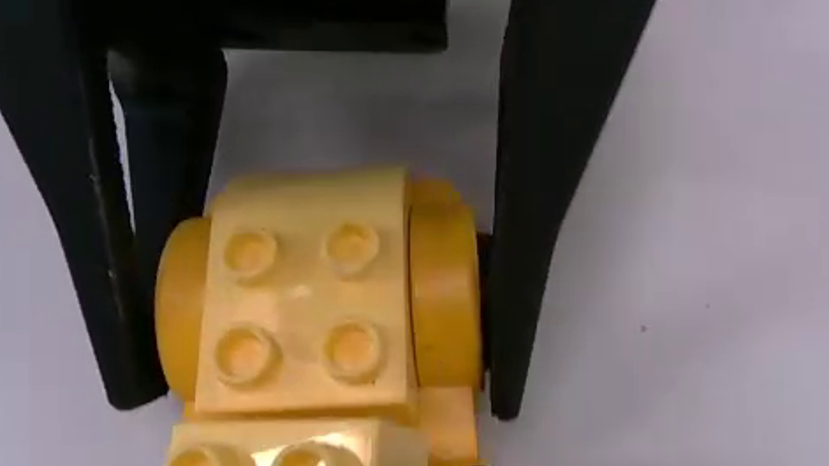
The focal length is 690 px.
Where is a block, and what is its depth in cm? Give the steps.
Location: (305, 313)
Opposite edges: (205, 295), (409, 295)
Size in the image = 409 - 205 = 204 px
True size ~ 3.1 cm
Distance = focal length * true size / size in the image = 690 * 3.1 / 204 = 10.5 cm
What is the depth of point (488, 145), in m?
0.162
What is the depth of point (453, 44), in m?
0.173
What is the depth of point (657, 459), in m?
0.134
